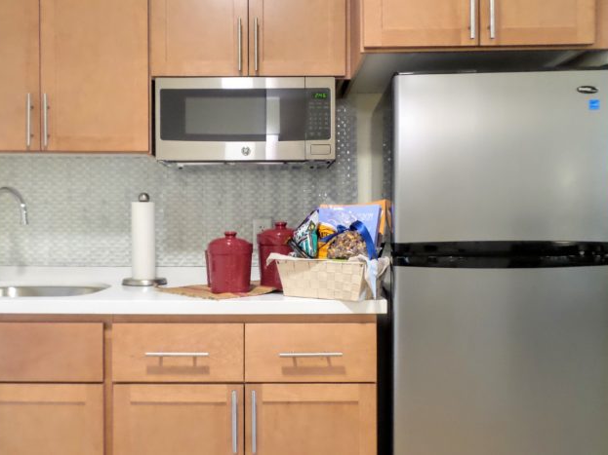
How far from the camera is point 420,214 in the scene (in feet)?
4.19

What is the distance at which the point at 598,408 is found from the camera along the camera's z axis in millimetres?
1290

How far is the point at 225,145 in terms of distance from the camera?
5.07 ft

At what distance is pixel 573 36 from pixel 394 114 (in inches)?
24.3

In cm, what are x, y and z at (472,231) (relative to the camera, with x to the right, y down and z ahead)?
(46, 1, 128)

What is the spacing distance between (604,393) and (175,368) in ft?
3.88

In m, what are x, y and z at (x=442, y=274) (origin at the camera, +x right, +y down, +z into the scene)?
(0.38, 0.13, 1.27)

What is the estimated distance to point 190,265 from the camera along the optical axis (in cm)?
183

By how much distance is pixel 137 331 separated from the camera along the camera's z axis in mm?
1261

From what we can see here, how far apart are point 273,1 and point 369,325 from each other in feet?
3.69

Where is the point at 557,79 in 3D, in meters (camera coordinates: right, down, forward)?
(0.69, -0.41, 1.29)

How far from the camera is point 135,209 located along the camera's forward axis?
1612mm

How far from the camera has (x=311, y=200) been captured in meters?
1.85

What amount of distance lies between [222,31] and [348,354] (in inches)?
44.9

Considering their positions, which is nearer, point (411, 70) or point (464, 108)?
point (464, 108)

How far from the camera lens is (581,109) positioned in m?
1.29

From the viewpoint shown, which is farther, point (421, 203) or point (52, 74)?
point (52, 74)

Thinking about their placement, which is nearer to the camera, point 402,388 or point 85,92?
point 402,388

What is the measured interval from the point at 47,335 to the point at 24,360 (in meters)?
0.09

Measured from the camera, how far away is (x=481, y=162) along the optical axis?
4.20 feet

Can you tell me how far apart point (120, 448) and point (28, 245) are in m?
0.99
